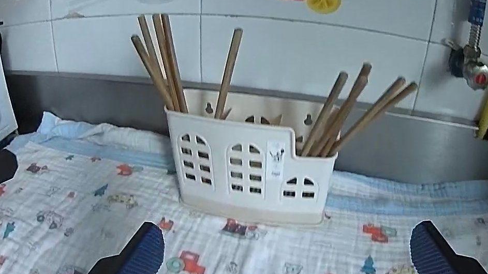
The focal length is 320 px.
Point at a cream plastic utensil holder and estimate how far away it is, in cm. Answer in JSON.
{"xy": [238, 169], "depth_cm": 35.2}
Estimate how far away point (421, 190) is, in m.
0.469
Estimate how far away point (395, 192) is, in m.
0.461
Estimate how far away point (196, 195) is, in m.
0.390
